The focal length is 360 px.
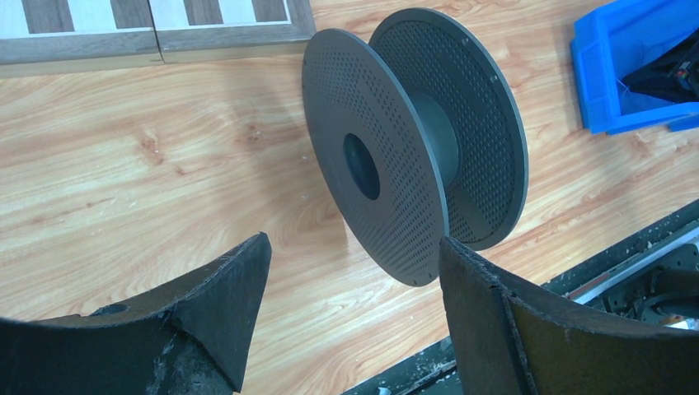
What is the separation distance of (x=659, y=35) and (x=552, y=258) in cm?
37.1

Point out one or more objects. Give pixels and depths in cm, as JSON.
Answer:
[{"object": "spool", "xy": [413, 148], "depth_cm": 19.1}]

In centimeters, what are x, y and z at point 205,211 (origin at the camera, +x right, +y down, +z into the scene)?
(-13.9, 1.0, 32.8)

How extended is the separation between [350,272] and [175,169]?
194 mm

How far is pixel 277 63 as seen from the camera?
361 millimetres

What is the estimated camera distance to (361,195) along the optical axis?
11.02 inches

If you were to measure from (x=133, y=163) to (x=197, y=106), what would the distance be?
76 millimetres

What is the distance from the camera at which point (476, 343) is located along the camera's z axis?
0.103 m

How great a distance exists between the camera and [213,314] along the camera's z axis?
90 millimetres

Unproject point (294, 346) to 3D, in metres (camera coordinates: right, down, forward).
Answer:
(-0.059, 0.141, 0.343)

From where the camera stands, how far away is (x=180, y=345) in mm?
73

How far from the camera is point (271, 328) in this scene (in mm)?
338

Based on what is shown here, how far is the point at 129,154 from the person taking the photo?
0.312 m

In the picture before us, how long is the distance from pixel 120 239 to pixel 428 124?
10.77 inches

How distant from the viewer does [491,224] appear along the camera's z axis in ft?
0.834

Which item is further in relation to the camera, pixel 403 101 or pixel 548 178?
pixel 548 178

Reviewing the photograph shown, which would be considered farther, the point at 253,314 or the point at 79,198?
the point at 79,198

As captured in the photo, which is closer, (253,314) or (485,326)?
(485,326)
